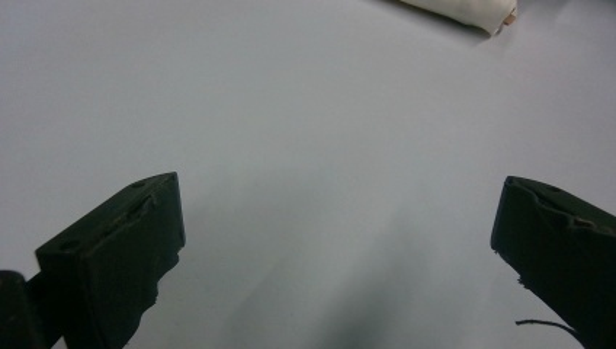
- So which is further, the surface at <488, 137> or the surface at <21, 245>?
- the surface at <488, 137>
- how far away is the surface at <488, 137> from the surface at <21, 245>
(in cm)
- 24 cm
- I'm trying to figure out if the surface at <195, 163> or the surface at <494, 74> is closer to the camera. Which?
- the surface at <195, 163>
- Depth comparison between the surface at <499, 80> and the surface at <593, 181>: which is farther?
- the surface at <499, 80>
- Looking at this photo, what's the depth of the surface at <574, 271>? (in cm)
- 7 cm
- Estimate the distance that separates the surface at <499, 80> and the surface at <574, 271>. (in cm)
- 19 cm
